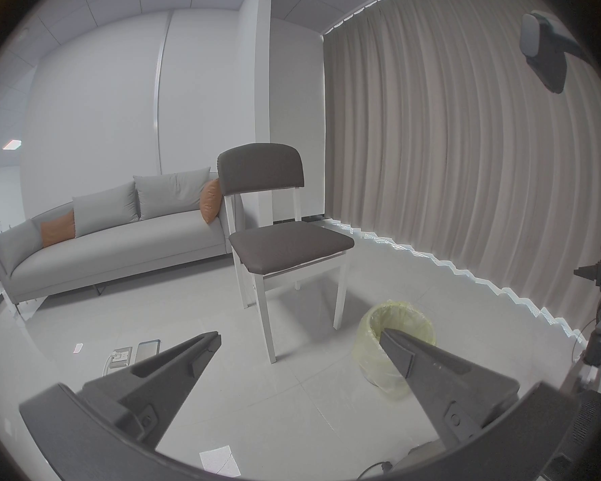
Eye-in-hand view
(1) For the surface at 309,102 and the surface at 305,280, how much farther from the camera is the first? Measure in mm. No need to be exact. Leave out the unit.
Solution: 810
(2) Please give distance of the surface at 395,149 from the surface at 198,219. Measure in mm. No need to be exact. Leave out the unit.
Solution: 1836
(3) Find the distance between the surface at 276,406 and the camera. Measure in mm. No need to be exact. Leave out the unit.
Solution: 424
